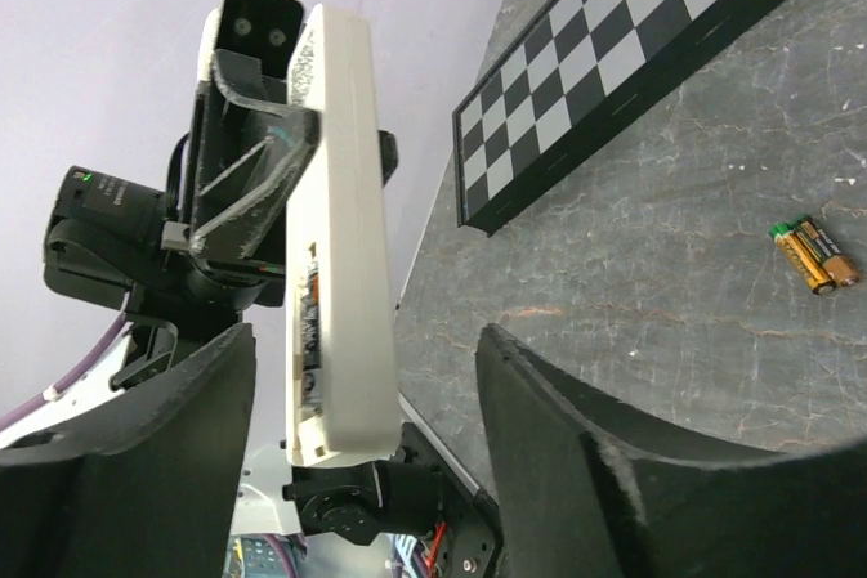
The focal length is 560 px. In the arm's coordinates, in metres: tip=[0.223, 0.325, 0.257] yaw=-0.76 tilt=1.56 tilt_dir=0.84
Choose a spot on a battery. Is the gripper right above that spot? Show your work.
Battery: pixel (819, 282)
Where the gripper would land: (366, 333)
Gap right in the image ≈ 0.020 m
Gap up in the image ≈ 0.082 m
Image right, in the arm's axes = (cos(yaw), sin(yaw)) = (cos(-0.76), sin(-0.76)) = (0.725, -0.689)
Image up, in the arm's axes = (-sin(yaw), cos(yaw)) = (0.689, 0.725)
Move = gap right × image right + gap up × image up = 0.020 × (0.725, -0.689) + 0.082 × (0.689, 0.725) = (0.071, 0.046) m
Target = tip + move = (0.223, 0.325) + (0.071, 0.046) = (0.294, 0.371) m
Distance to move = √(0.071² + 0.046²) = 0.085 m
Lined up (within 0.02 m)? 0.085 ≥ 0.02, so no
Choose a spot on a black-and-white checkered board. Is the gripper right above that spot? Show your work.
Black-and-white checkered board: pixel (630, 1)
Where the gripper would land: (366, 333)
Gap right in the image ≈ 0.021 m
Gap up in the image ≈ 0.323 m
Image right, in the arm's axes = (cos(yaw), sin(yaw)) = (cos(-0.76), sin(-0.76)) = (0.725, -0.689)
Image up, in the arm's axes = (-sin(yaw), cos(yaw)) = (0.689, 0.725)
Move = gap right × image right + gap up × image up = 0.021 × (0.725, -0.689) + 0.323 × (0.689, 0.725) = (0.238, 0.220) m
Target = tip + move = (0.223, 0.325) + (0.238, 0.220) = (0.461, 0.545) m
Distance to move = √(0.238² + 0.220²) = 0.324 m
Lined up (within 0.02 m)? 0.324 ≥ 0.02, so no
